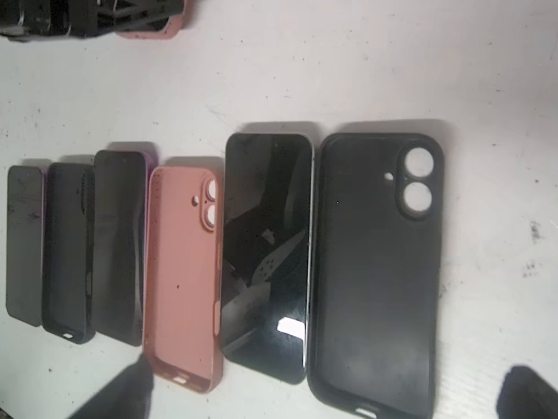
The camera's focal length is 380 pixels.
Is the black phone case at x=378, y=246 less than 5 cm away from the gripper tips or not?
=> No.
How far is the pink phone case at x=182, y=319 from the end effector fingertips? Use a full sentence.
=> From the fingertips, the distance to the pink phone case at x=182, y=319 comes to 23.0 cm.
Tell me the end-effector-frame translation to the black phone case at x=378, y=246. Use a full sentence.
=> Using the gripper's own axes, the move from the fingertips to the black phone case at x=378, y=246 is 3.4 cm to the right, 4.9 cm down and 11.4 cm forward.
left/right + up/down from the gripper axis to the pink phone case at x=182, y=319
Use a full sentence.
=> The in-plane displacement from the gripper axis to the pink phone case at x=182, y=319 amounts to 10.5 cm to the left and 14.0 cm down.
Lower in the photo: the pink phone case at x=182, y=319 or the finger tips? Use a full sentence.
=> In the photo, the finger tips appear lower than the pink phone case at x=182, y=319.
